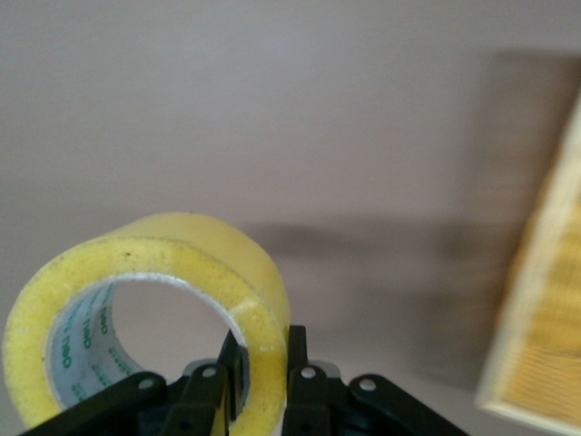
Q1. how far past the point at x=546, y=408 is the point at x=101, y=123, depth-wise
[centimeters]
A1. 5.9cm

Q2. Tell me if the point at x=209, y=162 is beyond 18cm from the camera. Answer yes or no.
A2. yes

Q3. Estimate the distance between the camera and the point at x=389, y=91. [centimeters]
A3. 27.4cm

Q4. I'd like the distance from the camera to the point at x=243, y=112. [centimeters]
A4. 29.0cm

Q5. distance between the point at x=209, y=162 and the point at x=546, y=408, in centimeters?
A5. 31.5cm

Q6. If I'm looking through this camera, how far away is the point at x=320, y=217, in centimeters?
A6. 30.2cm

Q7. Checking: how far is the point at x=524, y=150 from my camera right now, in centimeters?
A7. 26.7cm

